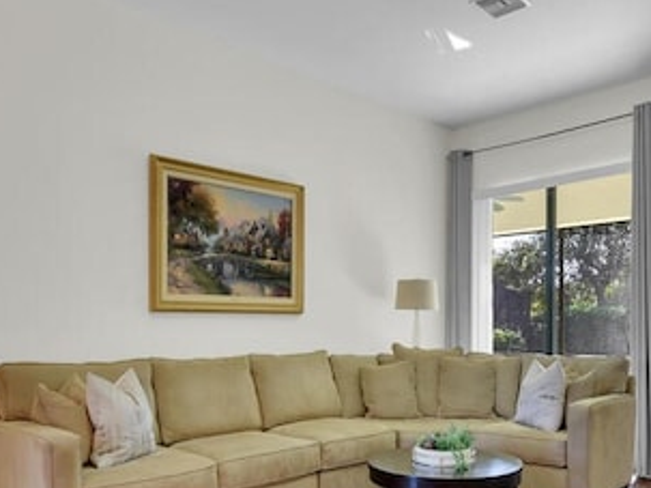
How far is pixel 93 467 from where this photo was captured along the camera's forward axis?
9.35 ft

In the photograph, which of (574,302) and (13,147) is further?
(574,302)

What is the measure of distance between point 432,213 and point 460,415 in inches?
78.4

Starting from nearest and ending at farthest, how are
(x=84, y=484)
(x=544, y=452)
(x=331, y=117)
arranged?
(x=84, y=484) → (x=544, y=452) → (x=331, y=117)

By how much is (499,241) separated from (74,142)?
360cm

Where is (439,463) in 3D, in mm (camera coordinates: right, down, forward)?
(549, 1051, 2900)

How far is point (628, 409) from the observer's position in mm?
3680

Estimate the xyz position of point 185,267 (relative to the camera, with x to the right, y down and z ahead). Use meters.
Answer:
(-0.81, 0.17, 3.98)

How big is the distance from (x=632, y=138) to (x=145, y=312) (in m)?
3.53

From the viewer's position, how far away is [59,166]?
3568mm

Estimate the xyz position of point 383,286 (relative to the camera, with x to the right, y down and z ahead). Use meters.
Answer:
(0.49, 0.36, 5.15)

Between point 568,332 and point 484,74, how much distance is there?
2188 millimetres

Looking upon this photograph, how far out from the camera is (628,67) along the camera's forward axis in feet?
14.3

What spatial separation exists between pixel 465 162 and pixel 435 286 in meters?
1.29

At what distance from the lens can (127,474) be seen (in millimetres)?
2754

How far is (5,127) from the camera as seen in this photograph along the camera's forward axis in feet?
11.2

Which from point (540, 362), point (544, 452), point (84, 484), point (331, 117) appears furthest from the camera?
point (331, 117)

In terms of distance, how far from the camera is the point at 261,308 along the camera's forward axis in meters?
4.29

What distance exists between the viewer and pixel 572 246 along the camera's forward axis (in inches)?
207

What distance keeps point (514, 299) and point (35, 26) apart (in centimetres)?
401

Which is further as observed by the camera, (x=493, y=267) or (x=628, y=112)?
(x=493, y=267)

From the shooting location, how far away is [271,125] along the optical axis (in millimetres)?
4545

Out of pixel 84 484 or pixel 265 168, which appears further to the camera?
pixel 265 168
